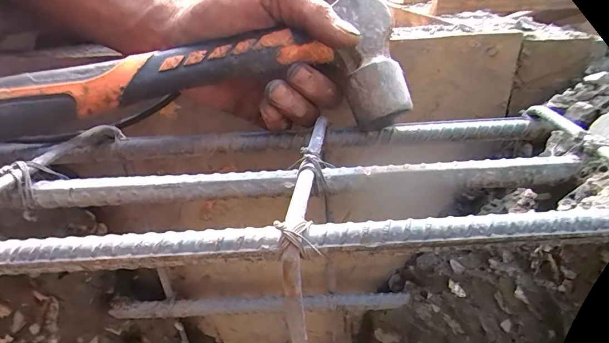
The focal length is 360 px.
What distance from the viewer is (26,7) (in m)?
0.29

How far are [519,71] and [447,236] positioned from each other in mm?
207

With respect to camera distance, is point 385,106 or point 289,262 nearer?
point 289,262

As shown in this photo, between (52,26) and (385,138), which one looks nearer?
(385,138)

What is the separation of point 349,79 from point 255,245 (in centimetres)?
13.1

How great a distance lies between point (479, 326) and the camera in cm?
27.2

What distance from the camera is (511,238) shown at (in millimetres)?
149

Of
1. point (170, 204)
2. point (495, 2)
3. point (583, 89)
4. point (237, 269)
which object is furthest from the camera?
point (495, 2)

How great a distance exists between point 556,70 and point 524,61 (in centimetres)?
2.8

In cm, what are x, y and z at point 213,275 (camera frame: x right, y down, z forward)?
(-9.7, 11.1, 39.0)

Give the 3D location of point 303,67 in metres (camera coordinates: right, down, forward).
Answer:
(-0.001, -0.064, 0.226)

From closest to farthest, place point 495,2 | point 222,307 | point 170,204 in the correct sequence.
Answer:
point 170,204
point 222,307
point 495,2

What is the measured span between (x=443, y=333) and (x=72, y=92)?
1.067 feet

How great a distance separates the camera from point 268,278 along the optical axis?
38.3 cm

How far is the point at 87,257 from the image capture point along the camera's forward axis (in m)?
0.15

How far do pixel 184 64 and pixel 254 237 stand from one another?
0.13 meters

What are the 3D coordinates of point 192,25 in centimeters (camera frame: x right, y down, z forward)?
(-6.9, -8.9, 22.4)

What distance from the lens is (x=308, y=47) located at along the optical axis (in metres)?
0.23

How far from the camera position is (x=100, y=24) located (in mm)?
249

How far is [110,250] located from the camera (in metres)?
0.15

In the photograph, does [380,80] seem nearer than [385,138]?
Yes

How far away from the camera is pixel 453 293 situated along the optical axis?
290mm

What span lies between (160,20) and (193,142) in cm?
8.1
